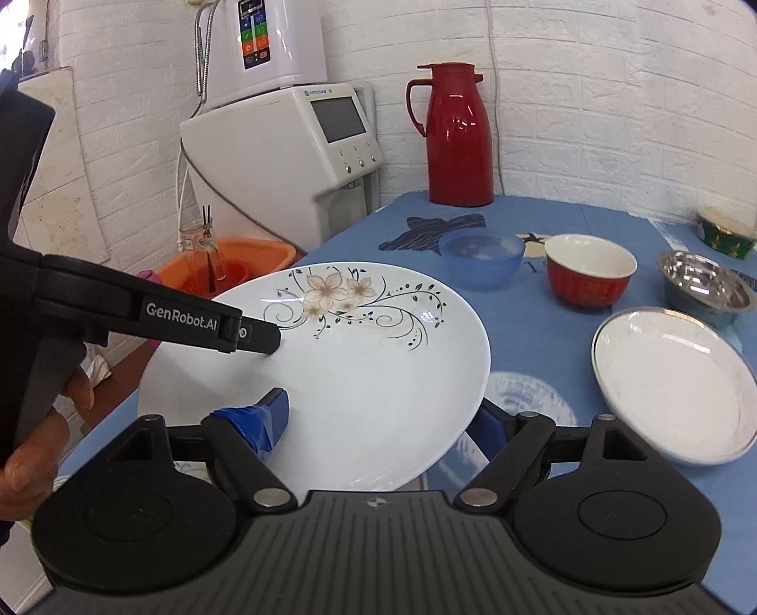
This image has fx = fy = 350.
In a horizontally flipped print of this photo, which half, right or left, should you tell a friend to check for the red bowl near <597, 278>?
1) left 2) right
1) left
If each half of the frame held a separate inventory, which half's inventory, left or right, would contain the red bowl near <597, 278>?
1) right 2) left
1) right
